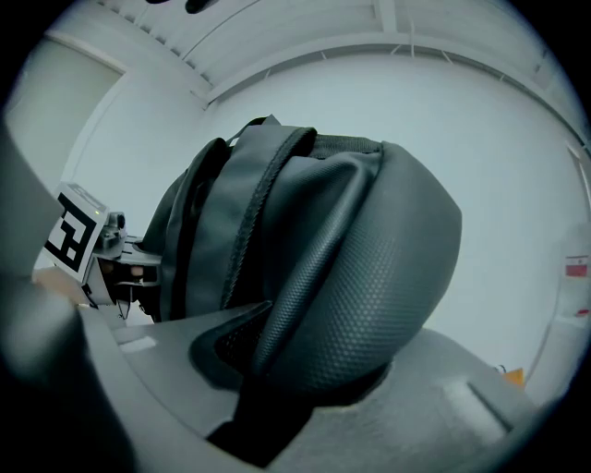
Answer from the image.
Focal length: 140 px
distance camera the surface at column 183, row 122 1018 mm
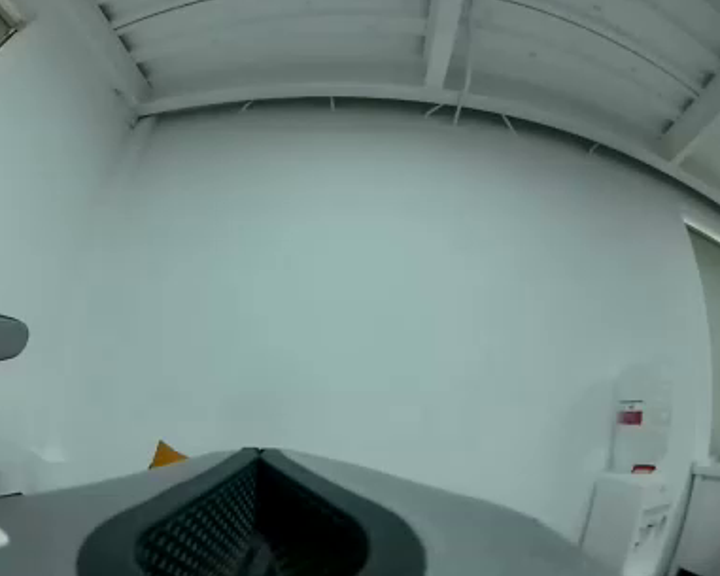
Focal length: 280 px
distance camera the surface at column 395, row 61 1462 mm
